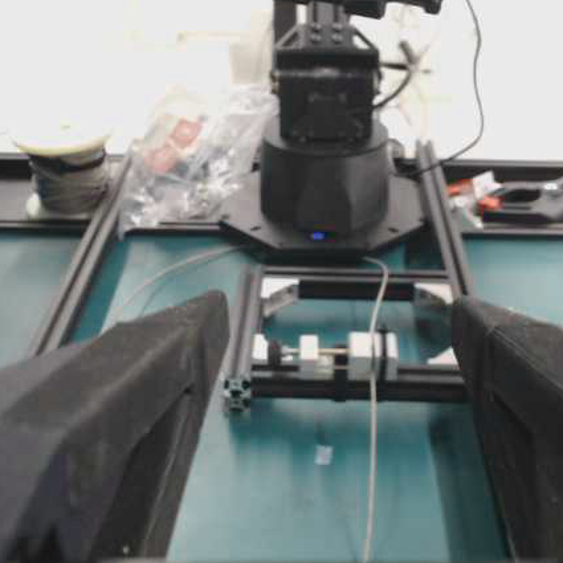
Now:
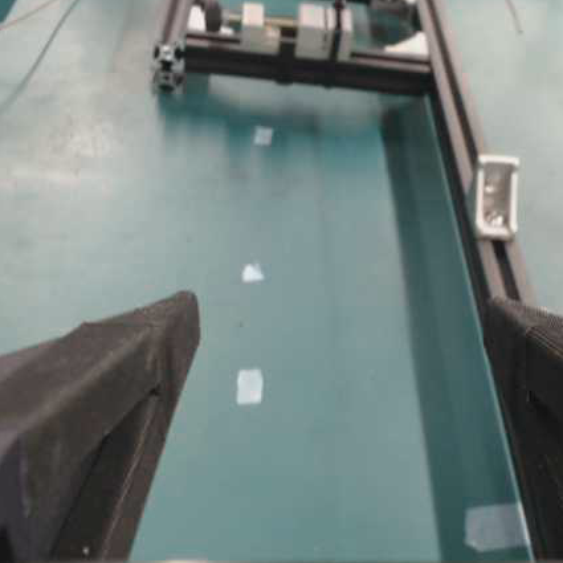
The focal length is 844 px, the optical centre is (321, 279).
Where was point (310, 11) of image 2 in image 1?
[359, 339]
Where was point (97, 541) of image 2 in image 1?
on the gripper
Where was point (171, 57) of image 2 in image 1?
[239, 387]
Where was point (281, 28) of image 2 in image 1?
[334, 356]
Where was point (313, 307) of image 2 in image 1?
out of view
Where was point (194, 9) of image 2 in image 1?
[257, 338]
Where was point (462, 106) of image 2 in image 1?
hidden
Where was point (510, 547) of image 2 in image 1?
out of view
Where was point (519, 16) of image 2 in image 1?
[551, 291]
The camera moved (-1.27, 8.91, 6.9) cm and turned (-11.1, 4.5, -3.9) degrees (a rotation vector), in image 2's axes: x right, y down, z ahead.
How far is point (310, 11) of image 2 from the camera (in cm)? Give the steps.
Same point in image 1: (359, 339)
Lens distortion: small
Corrected for the turn = (359, 339) rotated by (11.1, -4.5, 3.9) degrees = (294, 175)
Disparity in y = 175 − 11 = 164 px
Pixels from centre = 175 − 279 = -104 px
Depth = (focal length × move down − pixels from centre × move ahead) ÷ disparity = (844 × 8.91 − (-104) × 6.9) ÷ 164 = (7520.04 − (-717.6)) ÷ 164 = 8237.64 ÷ 164 = 50.2 cm
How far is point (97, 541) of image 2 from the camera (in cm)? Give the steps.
Same point in image 1: it moves with the camera, so can't triangulate
Estimated depth ≈ 12.3 cm
